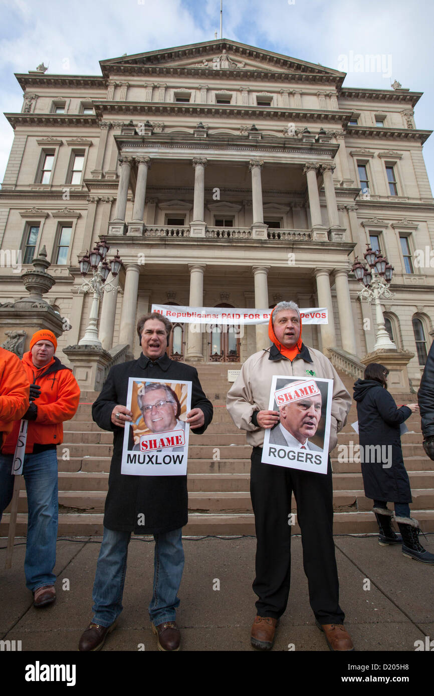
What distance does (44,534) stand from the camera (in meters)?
2.98

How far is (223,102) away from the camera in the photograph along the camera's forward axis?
25250 mm

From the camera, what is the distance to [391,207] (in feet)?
76.9

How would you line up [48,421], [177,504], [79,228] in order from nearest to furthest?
[177,504], [48,421], [79,228]

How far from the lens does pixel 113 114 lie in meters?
23.6

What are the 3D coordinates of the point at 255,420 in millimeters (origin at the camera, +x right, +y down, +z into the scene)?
(299, 557, 2549)

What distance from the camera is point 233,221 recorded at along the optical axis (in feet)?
68.9

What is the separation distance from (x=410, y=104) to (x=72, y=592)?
37.1 metres

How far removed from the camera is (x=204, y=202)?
21094mm

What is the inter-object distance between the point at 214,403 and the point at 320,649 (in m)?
7.60

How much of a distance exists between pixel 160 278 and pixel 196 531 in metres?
16.7

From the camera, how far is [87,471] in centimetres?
587

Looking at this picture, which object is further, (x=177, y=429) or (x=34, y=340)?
(x=34, y=340)

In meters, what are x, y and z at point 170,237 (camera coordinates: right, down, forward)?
(-2.39, -5.67, 16.92)

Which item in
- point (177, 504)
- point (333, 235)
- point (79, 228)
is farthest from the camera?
point (79, 228)

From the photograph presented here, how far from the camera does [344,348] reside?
1630 cm

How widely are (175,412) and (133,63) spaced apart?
104ft

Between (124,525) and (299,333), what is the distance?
6.57 ft

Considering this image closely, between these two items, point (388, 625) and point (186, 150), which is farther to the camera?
point (186, 150)

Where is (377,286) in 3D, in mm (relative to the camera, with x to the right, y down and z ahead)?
(6102, -2332, 12594)

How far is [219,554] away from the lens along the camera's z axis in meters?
3.81

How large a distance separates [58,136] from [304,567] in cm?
3135

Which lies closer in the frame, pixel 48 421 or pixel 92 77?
pixel 48 421
